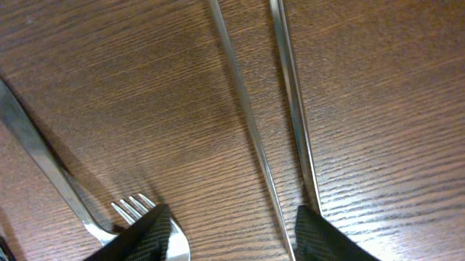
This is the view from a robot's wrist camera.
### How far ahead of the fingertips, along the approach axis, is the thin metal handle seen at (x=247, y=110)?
approx. 2.4 inches

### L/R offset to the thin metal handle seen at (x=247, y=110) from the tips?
0.4 inches to the right

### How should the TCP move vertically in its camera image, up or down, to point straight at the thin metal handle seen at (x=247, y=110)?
up

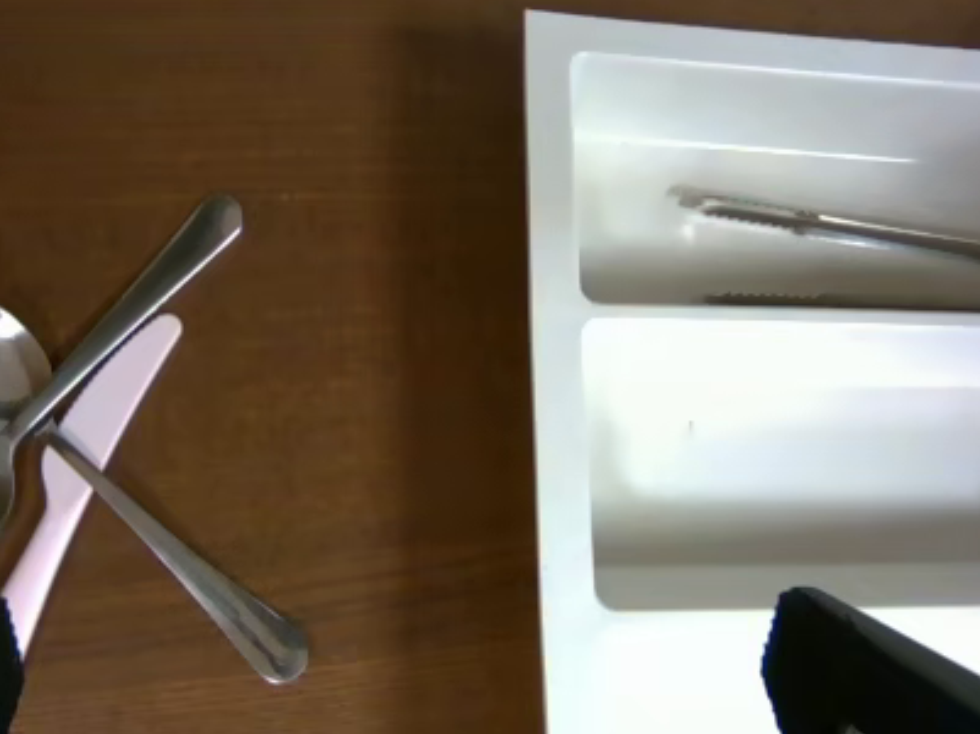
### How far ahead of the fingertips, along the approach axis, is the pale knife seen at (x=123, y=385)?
approx. 7.4 inches

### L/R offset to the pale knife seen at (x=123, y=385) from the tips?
4.0 inches to the left

